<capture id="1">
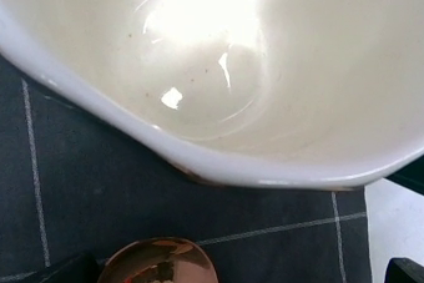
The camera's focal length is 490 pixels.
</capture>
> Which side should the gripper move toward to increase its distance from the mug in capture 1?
left
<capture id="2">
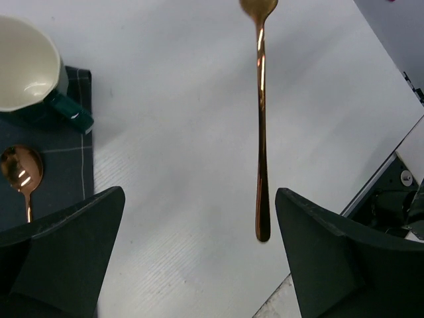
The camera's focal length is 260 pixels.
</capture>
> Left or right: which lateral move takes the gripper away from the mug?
right
